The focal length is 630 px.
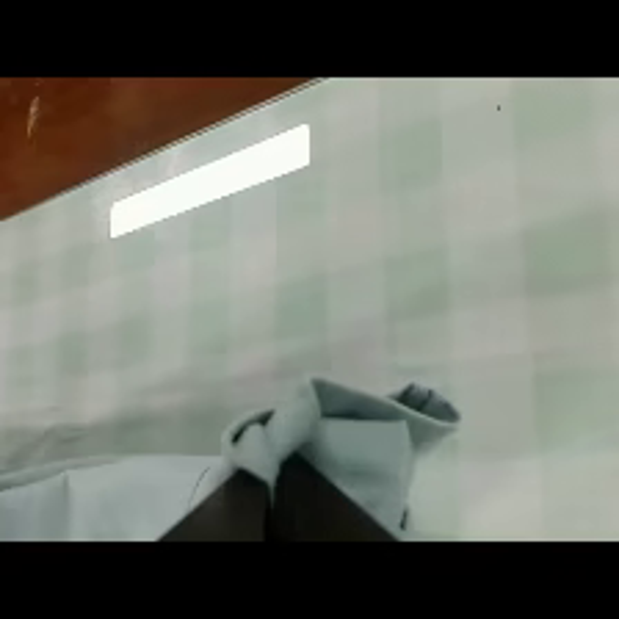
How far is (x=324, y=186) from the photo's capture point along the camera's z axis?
39.5 centimetres

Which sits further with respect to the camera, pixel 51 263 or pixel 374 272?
pixel 51 263

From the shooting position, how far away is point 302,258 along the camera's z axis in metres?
0.395

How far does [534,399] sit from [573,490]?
43 millimetres

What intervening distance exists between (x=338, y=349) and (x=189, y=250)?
152 millimetres

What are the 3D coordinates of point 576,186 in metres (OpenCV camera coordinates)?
(0.147, -0.075, 0.304)

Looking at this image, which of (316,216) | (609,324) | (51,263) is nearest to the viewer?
(609,324)

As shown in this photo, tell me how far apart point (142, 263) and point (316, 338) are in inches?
6.95

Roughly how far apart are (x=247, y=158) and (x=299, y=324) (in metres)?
0.134

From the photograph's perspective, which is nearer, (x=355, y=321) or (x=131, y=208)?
(x=355, y=321)

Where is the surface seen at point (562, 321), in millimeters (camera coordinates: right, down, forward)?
(137, -10, 295)

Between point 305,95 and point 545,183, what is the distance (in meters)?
0.178

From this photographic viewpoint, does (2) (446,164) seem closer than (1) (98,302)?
Yes

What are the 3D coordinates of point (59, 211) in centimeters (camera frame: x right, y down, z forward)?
(-18.8, -12.0, 57.0)

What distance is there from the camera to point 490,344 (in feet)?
1.032

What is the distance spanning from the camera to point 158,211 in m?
0.487

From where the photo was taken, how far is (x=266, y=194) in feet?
1.389

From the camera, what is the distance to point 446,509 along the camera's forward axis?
31.5 centimetres

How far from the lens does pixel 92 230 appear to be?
21.02 inches

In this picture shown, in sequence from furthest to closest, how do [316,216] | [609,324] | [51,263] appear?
1. [51,263]
2. [316,216]
3. [609,324]

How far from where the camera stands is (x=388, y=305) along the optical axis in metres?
0.352

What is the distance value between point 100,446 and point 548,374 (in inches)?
12.72

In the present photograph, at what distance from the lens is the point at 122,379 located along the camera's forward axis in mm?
477
